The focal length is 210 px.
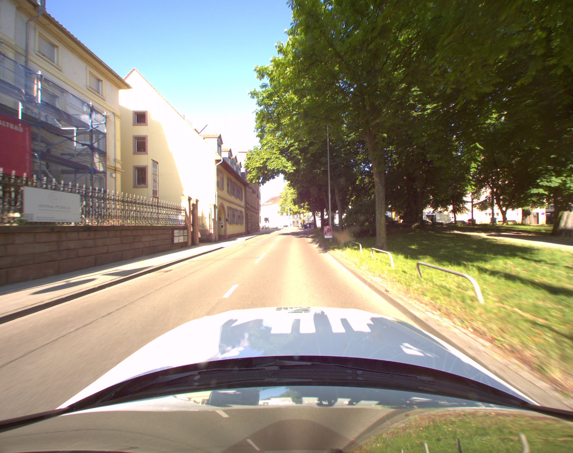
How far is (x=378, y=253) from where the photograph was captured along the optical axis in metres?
8.80

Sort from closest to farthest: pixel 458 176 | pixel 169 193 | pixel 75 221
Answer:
pixel 75 221, pixel 169 193, pixel 458 176

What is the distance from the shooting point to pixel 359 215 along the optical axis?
650 inches

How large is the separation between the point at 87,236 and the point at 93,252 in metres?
0.65

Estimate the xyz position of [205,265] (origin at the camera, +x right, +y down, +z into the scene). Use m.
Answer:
(-3.27, 1.56, 8.28)

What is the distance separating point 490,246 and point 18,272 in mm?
15448

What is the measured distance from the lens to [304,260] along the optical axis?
8.99 m

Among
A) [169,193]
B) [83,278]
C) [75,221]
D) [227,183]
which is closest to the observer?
[83,278]

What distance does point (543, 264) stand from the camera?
5667 millimetres

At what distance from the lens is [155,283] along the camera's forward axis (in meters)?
6.05

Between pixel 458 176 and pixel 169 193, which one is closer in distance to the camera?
pixel 169 193

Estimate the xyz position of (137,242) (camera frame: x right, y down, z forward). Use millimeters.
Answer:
(-7202, 788, 10085)

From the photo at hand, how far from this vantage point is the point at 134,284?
597 centimetres

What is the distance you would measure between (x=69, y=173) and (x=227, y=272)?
8.71 meters

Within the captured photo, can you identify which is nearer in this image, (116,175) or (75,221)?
(75,221)

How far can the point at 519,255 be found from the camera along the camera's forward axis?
6.85 metres

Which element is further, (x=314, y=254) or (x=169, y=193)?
(x=169, y=193)

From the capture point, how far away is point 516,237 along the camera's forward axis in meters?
11.5

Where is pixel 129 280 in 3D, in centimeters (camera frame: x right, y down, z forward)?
(-497, 167, 663)

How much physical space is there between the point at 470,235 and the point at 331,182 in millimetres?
10023

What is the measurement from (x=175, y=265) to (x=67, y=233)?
3.39m

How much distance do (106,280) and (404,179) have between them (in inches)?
887

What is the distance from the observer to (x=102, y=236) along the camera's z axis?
8235mm
